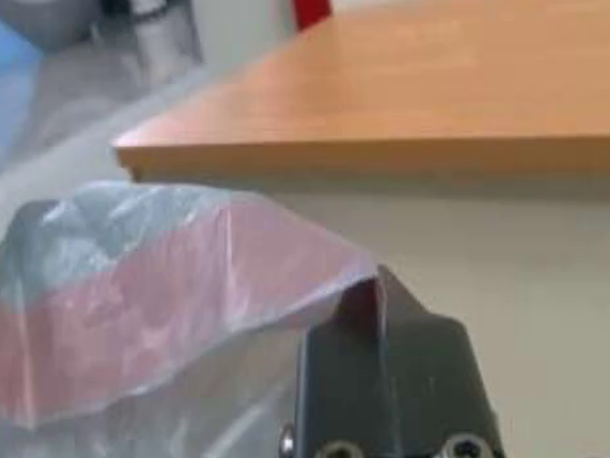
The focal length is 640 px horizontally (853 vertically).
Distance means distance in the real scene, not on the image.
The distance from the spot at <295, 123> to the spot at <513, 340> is 17.5 centimeters.
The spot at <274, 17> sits 112.0 centimeters from the camera.
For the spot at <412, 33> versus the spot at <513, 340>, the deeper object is the spot at <412, 33>.
